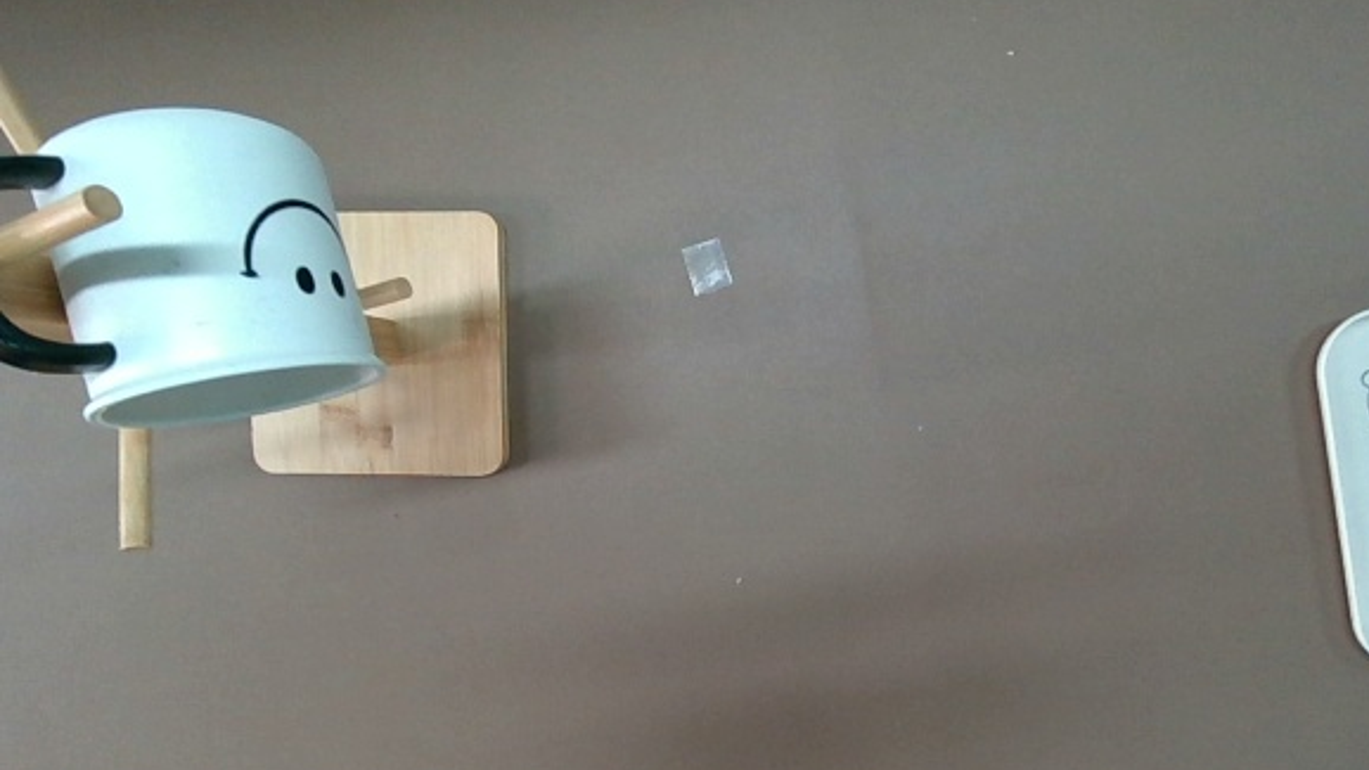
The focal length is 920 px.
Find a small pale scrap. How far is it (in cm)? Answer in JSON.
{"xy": [707, 271], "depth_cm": 55.9}
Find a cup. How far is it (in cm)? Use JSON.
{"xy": [209, 276], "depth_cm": 28.7}
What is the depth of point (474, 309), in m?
0.563
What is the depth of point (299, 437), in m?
0.578
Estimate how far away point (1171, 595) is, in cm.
56.4
